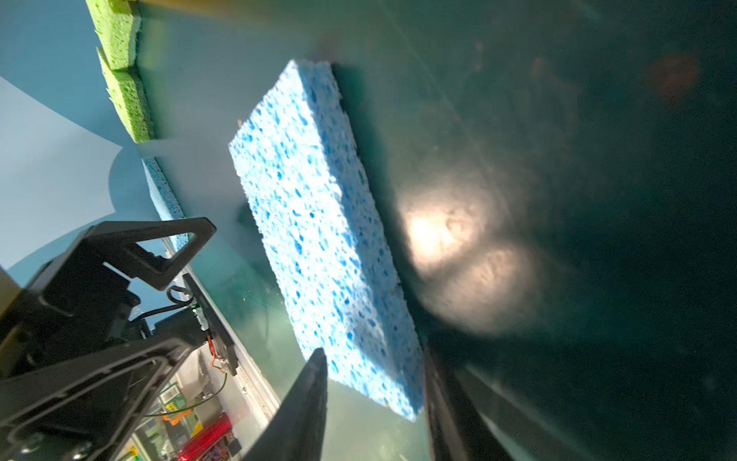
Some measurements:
Q1. fingertips to the light blue sponge at 300,171 under 10 cm? Write 1 for yes and 0 for no.
A1. 1

Q2. fingertips to the green sponge at 124,82 under 67 cm? Write 1 for yes and 0 for no.
A2. 1

